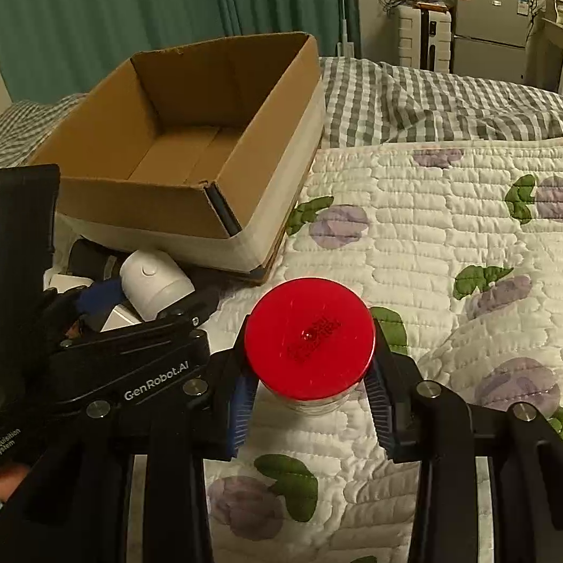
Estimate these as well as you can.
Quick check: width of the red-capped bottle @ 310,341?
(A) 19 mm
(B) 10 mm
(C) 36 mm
(C) 36 mm

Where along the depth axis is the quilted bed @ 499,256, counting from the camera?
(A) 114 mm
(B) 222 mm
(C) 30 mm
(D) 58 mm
(B) 222 mm

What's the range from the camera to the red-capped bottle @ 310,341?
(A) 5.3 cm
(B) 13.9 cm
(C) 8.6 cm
(C) 8.6 cm

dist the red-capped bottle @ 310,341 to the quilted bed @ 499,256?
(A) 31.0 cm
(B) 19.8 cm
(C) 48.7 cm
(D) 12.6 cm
(B) 19.8 cm

